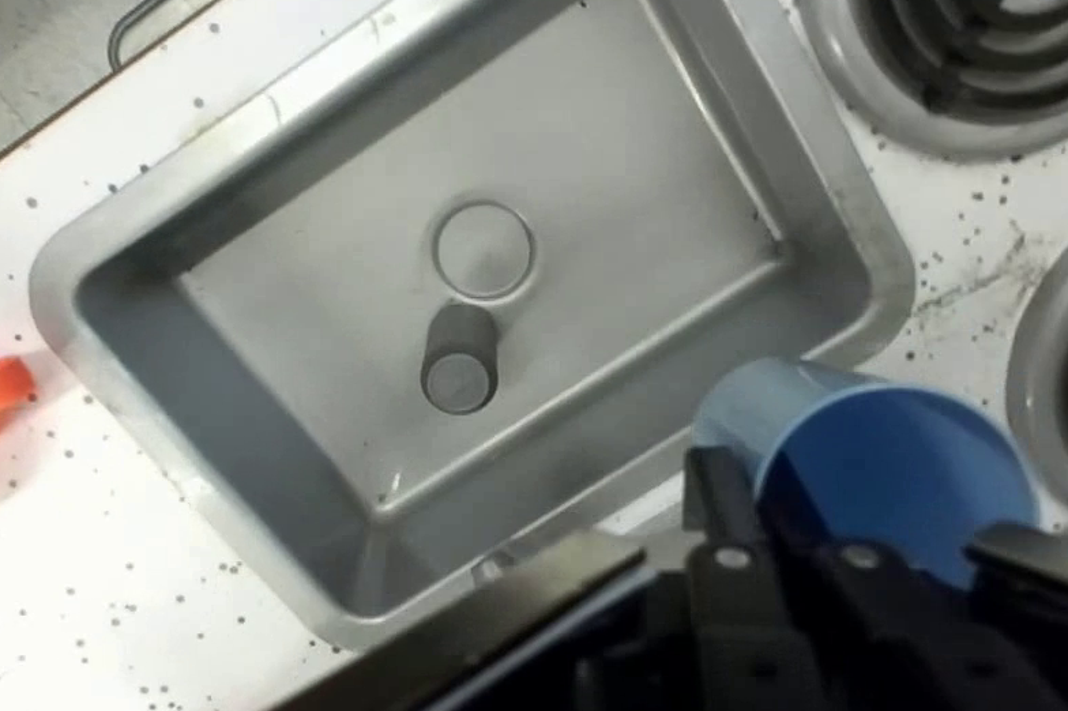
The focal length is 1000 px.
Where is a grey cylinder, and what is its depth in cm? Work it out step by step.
Pixel: (457, 375)
Edge pixels: (424, 358), (497, 360)
Apparent size = sqrt((497 - 424)^2 + (360 - 358)^2) = 73 px
True size ≈ 2.6 cm
Distance from the camera = focal length * true size / apparent size = 1000 * 2.6 / 73 = 35.6 cm
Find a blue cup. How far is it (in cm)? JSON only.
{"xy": [875, 461], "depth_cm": 19.6}
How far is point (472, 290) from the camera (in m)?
0.402
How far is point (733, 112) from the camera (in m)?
0.369
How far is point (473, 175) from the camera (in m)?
0.387
